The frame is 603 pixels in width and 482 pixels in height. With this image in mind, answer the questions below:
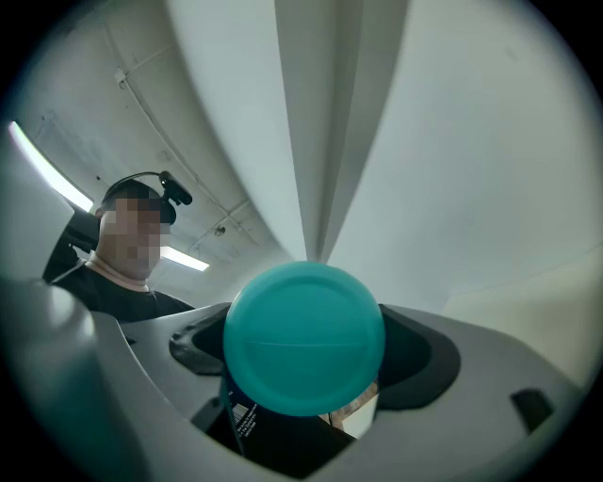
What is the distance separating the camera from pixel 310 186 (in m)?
0.568

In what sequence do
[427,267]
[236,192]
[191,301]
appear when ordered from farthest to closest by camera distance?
[191,301] → [236,192] → [427,267]

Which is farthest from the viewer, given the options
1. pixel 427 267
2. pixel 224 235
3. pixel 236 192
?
pixel 224 235

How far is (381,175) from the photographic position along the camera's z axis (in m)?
0.379

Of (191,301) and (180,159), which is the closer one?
(180,159)

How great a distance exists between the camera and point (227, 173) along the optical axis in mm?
1821

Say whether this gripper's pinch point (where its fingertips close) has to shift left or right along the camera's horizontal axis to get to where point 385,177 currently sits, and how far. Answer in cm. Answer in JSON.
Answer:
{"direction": "right", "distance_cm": 24.7}

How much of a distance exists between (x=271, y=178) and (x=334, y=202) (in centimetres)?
33.0

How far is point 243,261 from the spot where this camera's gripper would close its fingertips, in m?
3.960

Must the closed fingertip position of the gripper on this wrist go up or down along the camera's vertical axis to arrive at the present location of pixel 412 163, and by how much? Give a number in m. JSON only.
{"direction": "up", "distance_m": 0.232}

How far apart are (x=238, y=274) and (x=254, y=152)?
358.5 cm

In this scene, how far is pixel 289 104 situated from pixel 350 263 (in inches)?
40.03

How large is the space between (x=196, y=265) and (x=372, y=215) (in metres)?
2.826

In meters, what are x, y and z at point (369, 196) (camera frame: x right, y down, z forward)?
(0.234, -0.144, 0.474)

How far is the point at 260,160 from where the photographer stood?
0.622 meters

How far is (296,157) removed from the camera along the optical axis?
1.299ft

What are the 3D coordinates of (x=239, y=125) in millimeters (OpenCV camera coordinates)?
(-304, -523, 538)

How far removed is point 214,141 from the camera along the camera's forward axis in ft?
4.489

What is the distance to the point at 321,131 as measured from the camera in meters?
0.383

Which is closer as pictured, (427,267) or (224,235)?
(427,267)

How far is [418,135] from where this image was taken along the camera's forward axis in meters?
0.218

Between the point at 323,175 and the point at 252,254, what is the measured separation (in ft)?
11.603

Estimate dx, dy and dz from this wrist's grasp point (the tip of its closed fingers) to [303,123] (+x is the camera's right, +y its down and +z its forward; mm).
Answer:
(5, -352, 213)

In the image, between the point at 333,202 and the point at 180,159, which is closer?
the point at 333,202

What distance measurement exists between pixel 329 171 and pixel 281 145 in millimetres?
244

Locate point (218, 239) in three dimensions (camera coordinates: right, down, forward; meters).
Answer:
(-1.871, 0.068, 2.816)

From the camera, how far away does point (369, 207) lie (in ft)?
1.681
